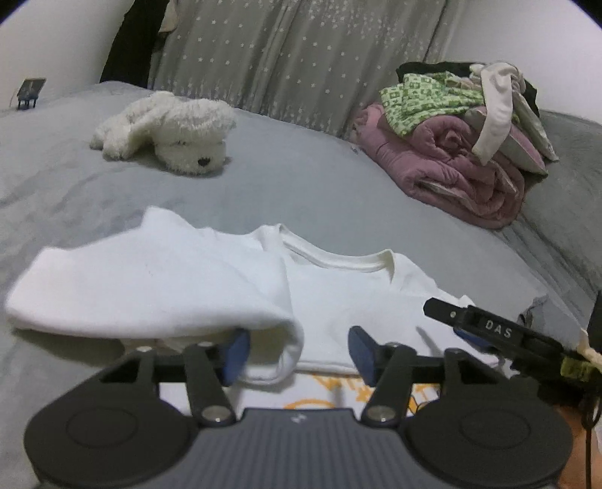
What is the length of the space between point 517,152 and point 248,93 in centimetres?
192.6

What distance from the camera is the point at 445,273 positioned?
0.398 metres

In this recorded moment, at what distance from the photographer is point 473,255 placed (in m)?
0.530

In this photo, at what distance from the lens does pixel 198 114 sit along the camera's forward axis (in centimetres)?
34.8

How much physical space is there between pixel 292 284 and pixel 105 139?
1.282 ft

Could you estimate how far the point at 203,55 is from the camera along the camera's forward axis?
1.679 m

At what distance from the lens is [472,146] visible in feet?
2.311

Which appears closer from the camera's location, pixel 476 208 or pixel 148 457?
pixel 148 457

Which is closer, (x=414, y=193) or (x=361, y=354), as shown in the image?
(x=361, y=354)

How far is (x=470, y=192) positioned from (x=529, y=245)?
0.925ft

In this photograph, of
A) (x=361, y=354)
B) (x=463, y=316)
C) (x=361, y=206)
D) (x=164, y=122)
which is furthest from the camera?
(x=361, y=206)

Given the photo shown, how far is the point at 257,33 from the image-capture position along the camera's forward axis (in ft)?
5.240

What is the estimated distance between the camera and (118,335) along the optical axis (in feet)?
0.433

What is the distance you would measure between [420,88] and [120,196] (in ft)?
3.486

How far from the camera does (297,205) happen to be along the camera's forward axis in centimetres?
41.1

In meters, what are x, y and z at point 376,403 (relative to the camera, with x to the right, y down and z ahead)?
(0.020, 0.035, 0.064)

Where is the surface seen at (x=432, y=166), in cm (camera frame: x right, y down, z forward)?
(39.5, -29.4, 73.2)

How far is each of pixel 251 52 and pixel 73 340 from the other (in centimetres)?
230.6

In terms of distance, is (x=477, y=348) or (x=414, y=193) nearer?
(x=477, y=348)

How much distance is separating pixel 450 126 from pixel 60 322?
94.5 centimetres

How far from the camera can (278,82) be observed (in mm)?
1843

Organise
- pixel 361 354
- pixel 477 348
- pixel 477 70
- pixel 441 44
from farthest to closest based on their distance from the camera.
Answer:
pixel 441 44 > pixel 477 70 > pixel 477 348 > pixel 361 354

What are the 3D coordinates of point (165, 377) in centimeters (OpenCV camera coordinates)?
(-4.6, 3.8, 8.4)
